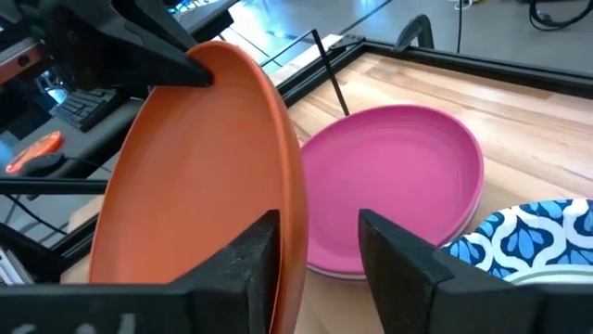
camera to the round blue-and-white patterned plate near (534, 236) distance pls
=> ~19.1 cm
How much more must the gripper move forward for its fingers to be level with the magenta plate near (394, 162)?
=> ~19.1 cm
Gripper needs to go left or right to reach the round blue-and-white patterned plate near (534, 236)?
=> right
The distance from the gripper fingertips to the orange plate near (208, 171) is what?
=> ~9.7 cm
Estimate how far the magenta plate near (394, 162) sits to the left or right of the gripper tips.
=> right 9.1 cm
